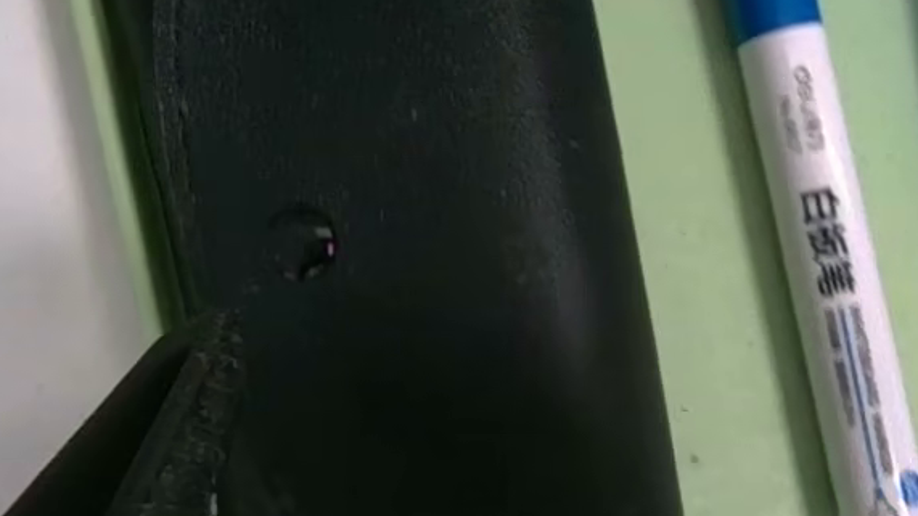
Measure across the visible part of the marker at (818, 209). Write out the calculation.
Real span ≈ 1.6 cm
Endpoints: (775, 219), (860, 200)
Span in the image = √((860 − 775)² + (219 − 200)²) = 87 px
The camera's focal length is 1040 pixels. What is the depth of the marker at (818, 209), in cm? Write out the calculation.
Depth = focal length × real span ÷ span in the image = 1040 × 1.6 ÷ 87 = 19.1 cm
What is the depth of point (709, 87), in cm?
19.4
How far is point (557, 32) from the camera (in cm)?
14.9
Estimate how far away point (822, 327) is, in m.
0.19
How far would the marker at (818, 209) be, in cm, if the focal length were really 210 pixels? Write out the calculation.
Depth = focal length × real span ÷ span in the image = 210 × 1.6 ÷ 87 = 3.9 cm
